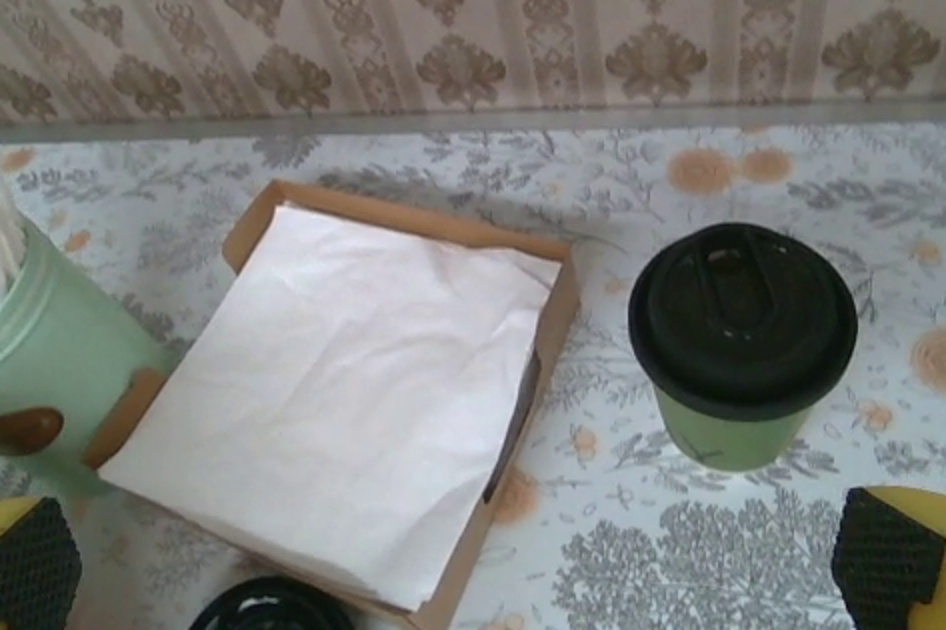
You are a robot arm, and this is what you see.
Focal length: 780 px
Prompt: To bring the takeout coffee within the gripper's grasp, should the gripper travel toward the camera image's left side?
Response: no

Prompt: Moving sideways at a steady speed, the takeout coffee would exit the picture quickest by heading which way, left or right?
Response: right

